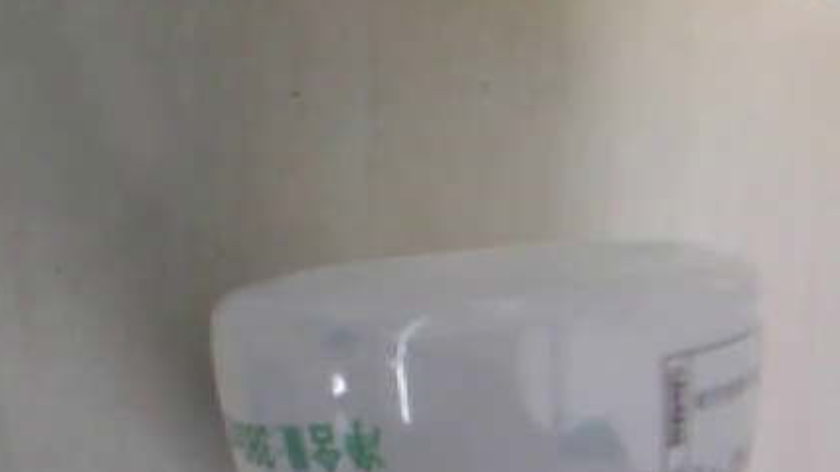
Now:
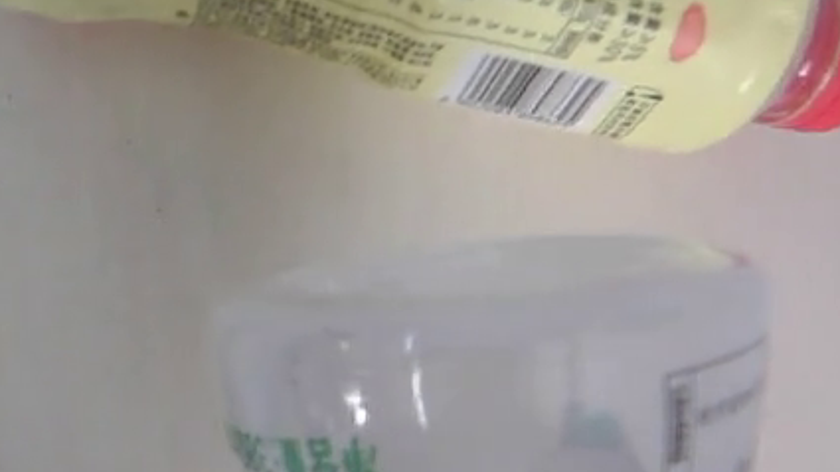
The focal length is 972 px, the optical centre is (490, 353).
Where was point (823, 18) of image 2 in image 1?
out of view
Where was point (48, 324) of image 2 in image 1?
[97, 240]
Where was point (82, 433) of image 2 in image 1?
[129, 415]
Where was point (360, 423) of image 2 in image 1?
moved
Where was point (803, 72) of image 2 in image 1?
out of view
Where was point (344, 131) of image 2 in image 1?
out of view
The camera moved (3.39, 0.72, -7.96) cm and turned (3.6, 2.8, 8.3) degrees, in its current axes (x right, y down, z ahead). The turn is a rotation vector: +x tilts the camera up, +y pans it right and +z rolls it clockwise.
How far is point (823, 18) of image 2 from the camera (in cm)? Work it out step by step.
Match in image 1: out of view, so can't triangulate
Depth: about 21.6 cm
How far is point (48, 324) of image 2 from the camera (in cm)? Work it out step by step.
Match in image 1: (97, 240)
Lens distortion: small
Without the rotation = (97, 240) rotated by (-3.6, -2.8, -8.3) degrees = (34, 362)
Parallax in y = 362 - 324 = 38 px
Pixels from centre = 362 - 353 = 9 px
Depth = (focal length * move down - pixels from centre * move ahead) / parallax = (972 * 0.72 - 9 * (-7.96)) / 38 = (699.84 - (-71.64)) / 38 = 771.48 / 38 = 20.3 cm
